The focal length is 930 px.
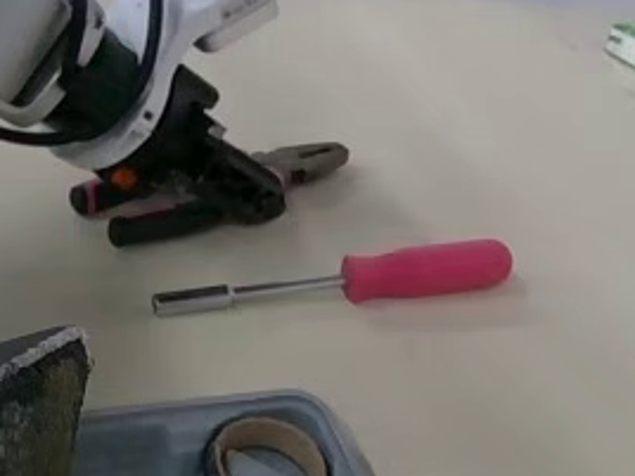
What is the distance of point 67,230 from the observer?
417mm

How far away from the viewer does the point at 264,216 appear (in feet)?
1.446

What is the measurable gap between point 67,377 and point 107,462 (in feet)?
0.698

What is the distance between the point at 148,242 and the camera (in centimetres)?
41.9

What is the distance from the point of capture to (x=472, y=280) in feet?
1.363

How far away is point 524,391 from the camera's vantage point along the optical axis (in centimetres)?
37.5

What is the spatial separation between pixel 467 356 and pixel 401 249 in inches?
2.23

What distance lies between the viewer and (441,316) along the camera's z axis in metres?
0.412

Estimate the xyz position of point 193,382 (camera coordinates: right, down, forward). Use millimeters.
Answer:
(-47, 54, 345)

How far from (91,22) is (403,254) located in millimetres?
160

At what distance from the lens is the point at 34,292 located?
1.240 ft

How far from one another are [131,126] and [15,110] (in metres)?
0.045

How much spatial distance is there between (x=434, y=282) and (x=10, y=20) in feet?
0.659

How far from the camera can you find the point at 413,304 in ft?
1.362

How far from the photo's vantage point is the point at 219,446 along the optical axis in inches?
11.70

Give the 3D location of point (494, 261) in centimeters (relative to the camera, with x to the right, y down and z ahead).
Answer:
(7.9, 1.1, 41.9)

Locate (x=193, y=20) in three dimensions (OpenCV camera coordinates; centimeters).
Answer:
(-5.1, -8.8, 38.1)
